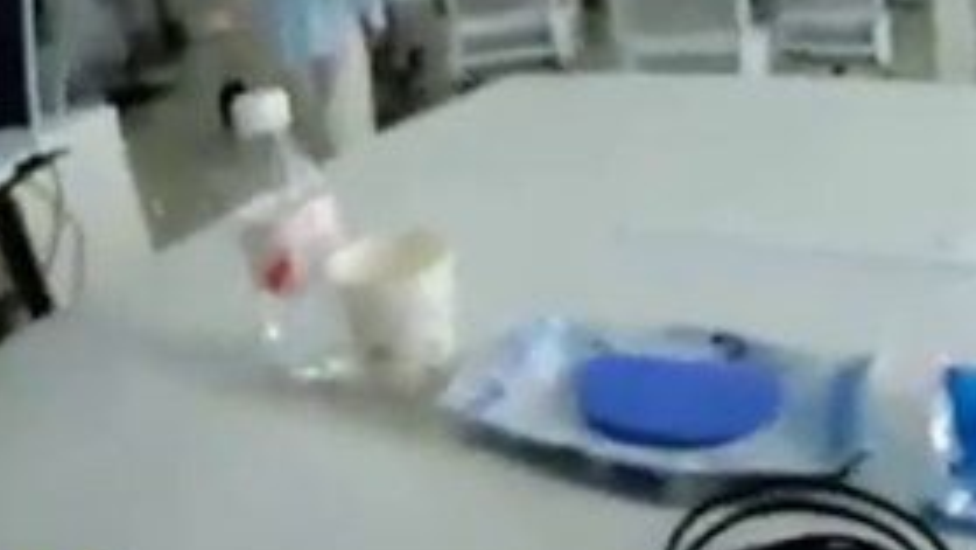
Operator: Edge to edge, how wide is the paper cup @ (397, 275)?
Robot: 5.9 cm
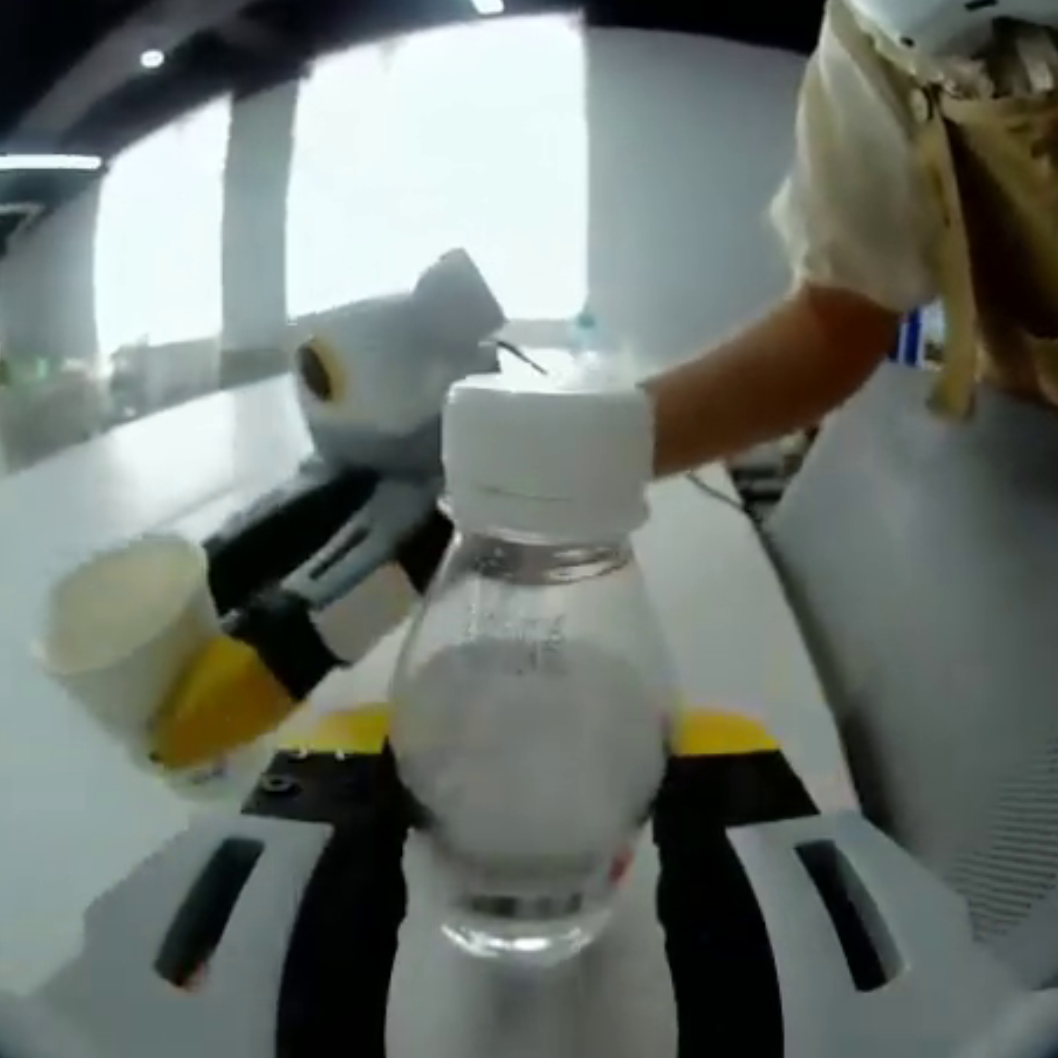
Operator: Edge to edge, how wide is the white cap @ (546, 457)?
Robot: 2.2 cm
